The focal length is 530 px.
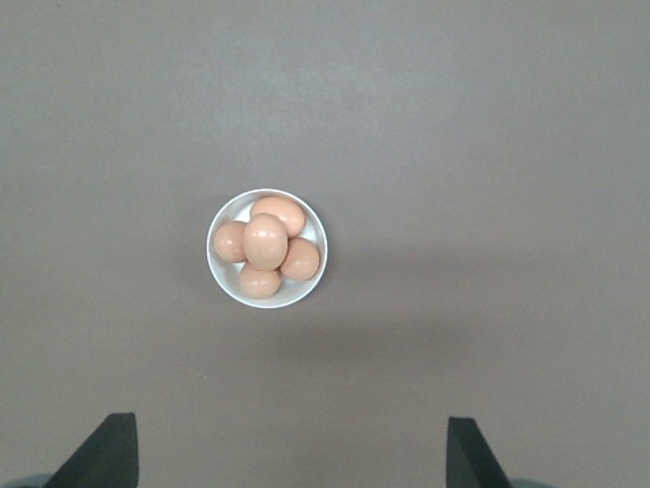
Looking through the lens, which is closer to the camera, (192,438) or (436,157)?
(436,157)

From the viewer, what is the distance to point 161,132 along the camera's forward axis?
1.807 ft

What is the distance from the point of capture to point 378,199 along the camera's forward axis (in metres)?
0.56

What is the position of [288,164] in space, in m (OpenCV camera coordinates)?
(-0.038, -0.083, 0.553)

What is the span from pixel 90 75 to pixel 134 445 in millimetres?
493

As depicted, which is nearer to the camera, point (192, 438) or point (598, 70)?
point (598, 70)

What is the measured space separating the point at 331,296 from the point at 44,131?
350 mm

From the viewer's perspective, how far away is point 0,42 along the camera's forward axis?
0.54m

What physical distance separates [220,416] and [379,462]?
188 millimetres

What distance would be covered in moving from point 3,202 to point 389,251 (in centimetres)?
41.6

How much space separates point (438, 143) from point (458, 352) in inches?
8.95

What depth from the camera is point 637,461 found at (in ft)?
1.94

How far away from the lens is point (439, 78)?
0.54 metres

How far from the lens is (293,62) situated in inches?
21.15

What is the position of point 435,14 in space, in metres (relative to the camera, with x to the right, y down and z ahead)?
(0.112, -0.232, 0.527)

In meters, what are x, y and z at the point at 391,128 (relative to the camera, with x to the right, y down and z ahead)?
(0.069, -0.119, 0.545)

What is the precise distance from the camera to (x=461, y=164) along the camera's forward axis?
0.55 m

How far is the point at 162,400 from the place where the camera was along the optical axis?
1.946 ft

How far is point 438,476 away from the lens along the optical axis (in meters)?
0.60

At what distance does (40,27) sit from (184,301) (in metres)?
0.32

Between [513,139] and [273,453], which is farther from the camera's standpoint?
[273,453]
